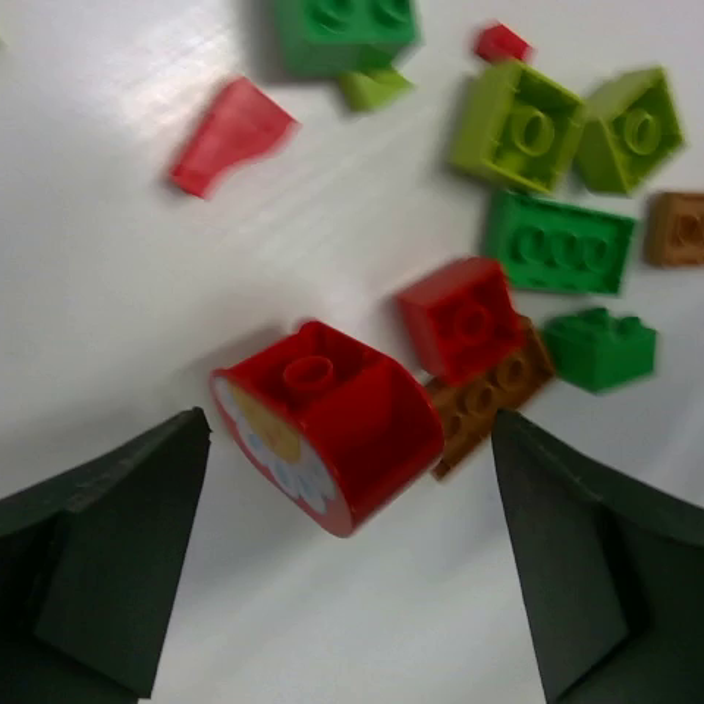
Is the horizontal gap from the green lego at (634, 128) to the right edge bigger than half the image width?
no
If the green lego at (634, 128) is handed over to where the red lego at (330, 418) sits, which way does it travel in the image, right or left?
left
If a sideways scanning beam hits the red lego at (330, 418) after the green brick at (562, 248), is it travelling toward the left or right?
left
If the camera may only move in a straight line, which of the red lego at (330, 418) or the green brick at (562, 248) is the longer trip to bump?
the green brick
